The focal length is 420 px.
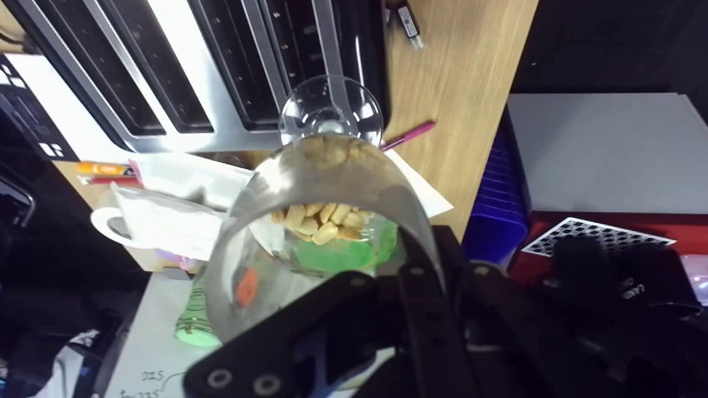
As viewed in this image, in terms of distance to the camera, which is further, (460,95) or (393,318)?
(460,95)

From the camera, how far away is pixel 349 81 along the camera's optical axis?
0.339 metres

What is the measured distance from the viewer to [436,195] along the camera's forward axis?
2.421 feet

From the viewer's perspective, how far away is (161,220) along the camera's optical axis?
28.45 inches

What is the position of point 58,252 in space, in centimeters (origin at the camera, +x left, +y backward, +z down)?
(163.7, -232.9, 29.9)

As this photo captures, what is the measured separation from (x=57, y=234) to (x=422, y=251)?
102.13 inches

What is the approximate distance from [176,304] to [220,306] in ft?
2.828

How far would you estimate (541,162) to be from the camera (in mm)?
1268

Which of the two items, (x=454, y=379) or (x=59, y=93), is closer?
(x=454, y=379)

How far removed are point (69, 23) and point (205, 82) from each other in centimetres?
10.6

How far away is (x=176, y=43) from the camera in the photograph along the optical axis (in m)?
0.327

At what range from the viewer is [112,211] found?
0.756 metres

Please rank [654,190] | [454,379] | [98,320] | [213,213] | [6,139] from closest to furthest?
1. [454,379]
2. [213,213]
3. [654,190]
4. [6,139]
5. [98,320]

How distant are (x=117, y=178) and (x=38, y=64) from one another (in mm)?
231

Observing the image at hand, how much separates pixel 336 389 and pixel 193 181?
2.040 ft

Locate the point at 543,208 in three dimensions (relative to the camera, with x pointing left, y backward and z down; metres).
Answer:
(-0.508, -1.131, 0.026)

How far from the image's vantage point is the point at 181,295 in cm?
93.5

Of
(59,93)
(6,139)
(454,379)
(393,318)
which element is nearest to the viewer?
(454,379)

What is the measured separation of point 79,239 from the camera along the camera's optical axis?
2221mm

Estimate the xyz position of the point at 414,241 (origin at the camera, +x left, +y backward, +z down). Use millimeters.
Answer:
(-21, -148, 15)

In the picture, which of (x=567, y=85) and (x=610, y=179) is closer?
(x=610, y=179)

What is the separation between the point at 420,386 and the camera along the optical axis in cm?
7.4

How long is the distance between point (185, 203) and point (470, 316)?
0.658 m
